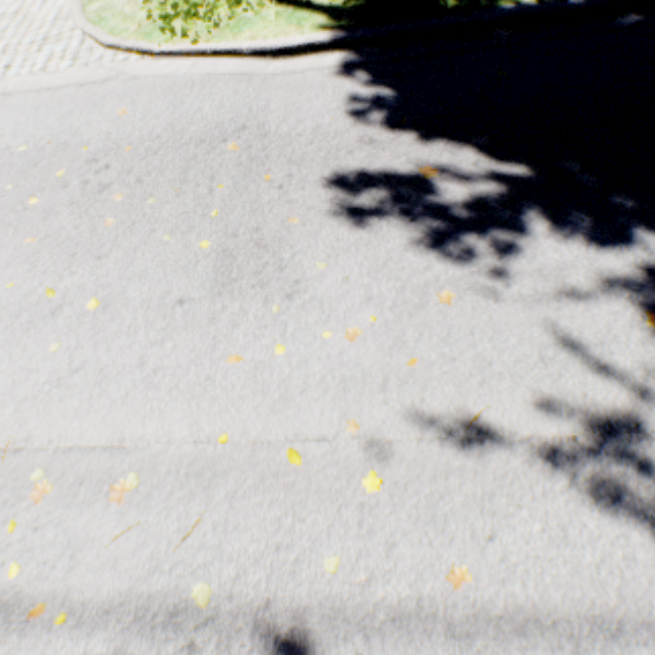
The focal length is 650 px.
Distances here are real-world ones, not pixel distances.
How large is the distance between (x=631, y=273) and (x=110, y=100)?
16.6ft

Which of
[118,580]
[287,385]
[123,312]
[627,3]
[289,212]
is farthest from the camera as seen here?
[627,3]

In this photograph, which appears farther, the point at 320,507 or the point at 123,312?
the point at 123,312

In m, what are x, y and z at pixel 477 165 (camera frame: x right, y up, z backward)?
(1.18, 1.33, -5.33)

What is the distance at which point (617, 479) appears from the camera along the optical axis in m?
3.85

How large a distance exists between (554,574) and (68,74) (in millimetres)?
6601

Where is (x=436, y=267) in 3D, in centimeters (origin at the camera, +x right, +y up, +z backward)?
(74, 46, -477)

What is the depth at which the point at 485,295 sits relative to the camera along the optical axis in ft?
15.1

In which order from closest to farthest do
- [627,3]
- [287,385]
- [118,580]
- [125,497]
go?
[118,580] → [125,497] → [287,385] → [627,3]

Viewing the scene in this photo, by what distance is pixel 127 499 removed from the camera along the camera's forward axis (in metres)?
3.97

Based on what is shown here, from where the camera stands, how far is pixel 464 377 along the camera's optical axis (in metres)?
4.26

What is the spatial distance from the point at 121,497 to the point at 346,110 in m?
3.88

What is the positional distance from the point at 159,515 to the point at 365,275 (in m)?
2.11

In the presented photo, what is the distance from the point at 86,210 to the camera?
5458mm

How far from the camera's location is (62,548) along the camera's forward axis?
151 inches

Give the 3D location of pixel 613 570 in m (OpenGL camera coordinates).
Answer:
(1.32, -1.11, -3.61)

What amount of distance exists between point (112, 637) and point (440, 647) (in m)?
1.63

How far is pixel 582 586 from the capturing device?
11.7 feet

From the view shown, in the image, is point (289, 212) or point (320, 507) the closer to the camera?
point (320, 507)

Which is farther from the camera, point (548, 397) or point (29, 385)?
point (29, 385)

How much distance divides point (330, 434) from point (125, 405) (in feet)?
4.49

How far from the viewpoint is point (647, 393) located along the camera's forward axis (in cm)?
411

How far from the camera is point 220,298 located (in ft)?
15.7
